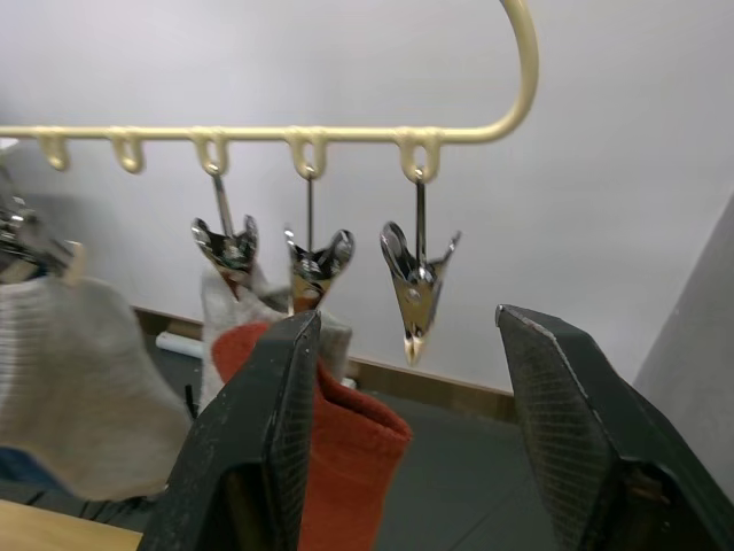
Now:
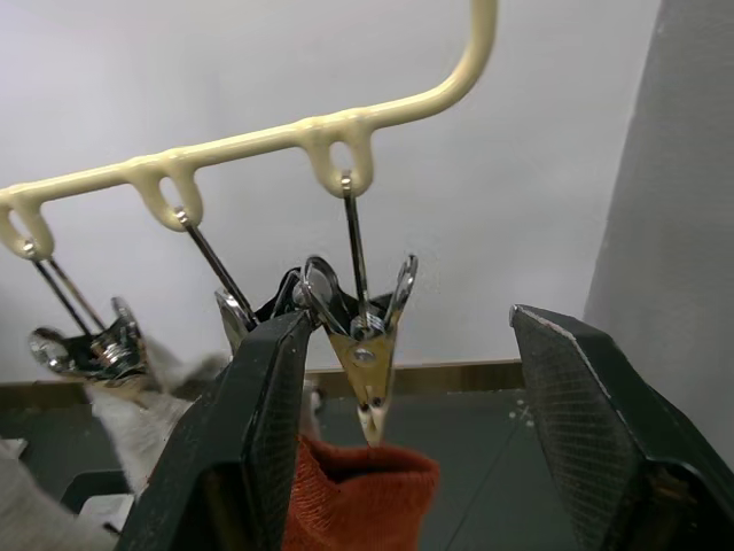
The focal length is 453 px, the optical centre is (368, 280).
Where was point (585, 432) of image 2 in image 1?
on the gripper
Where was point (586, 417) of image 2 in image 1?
on the gripper
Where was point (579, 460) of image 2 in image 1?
on the gripper
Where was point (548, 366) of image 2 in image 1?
on the gripper
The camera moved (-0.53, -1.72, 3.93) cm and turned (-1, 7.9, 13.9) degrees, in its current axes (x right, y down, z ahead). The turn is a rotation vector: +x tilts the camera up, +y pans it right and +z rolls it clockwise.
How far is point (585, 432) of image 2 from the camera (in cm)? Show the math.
Same point in image 1: it moves with the camera, so can't triangulate
Depth by eye ≈ 7.3 cm
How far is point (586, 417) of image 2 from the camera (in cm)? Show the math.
Same point in image 1: it moves with the camera, so can't triangulate
Depth by eye ≈ 7.3 cm
